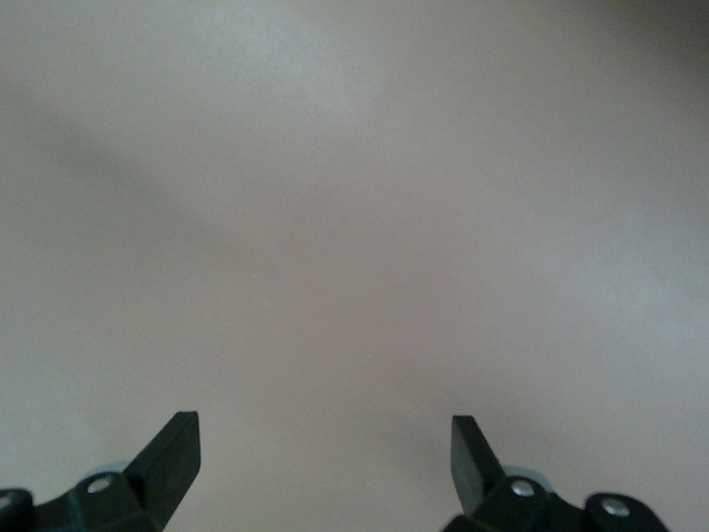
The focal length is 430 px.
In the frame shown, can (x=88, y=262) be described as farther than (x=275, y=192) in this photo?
Yes

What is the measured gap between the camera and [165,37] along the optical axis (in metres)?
0.46

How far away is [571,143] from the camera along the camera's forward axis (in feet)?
1.43

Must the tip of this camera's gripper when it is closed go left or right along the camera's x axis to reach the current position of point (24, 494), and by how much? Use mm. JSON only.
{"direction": "left", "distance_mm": 92}

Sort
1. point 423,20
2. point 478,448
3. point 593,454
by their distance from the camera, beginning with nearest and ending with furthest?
point 478,448, point 423,20, point 593,454

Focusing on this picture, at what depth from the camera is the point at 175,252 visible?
0.49 meters

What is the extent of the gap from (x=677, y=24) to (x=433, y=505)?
0.57 meters

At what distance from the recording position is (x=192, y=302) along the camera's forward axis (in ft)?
1.64

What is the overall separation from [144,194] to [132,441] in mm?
307

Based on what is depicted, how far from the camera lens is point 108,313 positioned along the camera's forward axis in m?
0.51

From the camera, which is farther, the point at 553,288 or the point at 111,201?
the point at 111,201

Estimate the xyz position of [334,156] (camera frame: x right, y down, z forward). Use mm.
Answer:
(-25, -119, 461)

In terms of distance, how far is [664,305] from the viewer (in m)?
0.45

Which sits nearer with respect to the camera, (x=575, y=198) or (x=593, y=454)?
(x=575, y=198)

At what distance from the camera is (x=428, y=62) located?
17.25 inches

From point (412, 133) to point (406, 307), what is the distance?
0.612 feet

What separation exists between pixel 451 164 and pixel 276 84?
0.673 feet

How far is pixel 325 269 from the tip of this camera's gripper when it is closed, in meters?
0.32

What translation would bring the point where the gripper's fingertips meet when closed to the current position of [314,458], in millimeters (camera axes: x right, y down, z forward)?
(-41, 168, 346)

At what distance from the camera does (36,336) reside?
526mm

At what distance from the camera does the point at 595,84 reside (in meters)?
0.42

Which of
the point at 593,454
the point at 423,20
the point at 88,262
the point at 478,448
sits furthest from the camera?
the point at 88,262

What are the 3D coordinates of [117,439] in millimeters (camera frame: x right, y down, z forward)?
(-301, 216, 534)

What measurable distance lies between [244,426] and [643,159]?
0.53 m

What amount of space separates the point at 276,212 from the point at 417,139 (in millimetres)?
171

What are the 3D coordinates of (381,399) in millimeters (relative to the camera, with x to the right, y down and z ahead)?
(28, 151, 491)

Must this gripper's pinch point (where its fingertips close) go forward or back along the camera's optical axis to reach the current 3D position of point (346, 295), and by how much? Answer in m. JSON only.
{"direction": "forward", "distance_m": 0.316}
